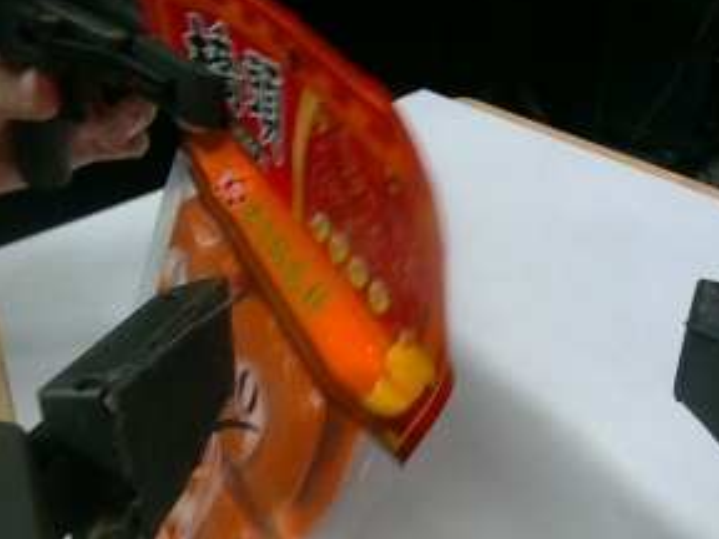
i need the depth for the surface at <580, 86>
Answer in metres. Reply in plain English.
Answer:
Looking through the camera, the surface at <580, 86> is about 1.409 metres away.
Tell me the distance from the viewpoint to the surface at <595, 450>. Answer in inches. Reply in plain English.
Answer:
The camera sees the surface at <595, 450> at a depth of 10.3 inches.
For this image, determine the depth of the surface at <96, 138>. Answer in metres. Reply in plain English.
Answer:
The distance from the camera to the surface at <96, 138> is 0.308 metres.
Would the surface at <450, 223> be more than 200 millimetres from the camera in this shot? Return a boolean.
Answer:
true
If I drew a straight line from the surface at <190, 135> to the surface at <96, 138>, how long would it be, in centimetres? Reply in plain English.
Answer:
The segment joining the surface at <190, 135> and the surface at <96, 138> has a length of 10.2 centimetres.
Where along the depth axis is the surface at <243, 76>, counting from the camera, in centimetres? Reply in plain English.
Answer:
Seen from the camera, the surface at <243, 76> lies at a depth of 19.9 centimetres.
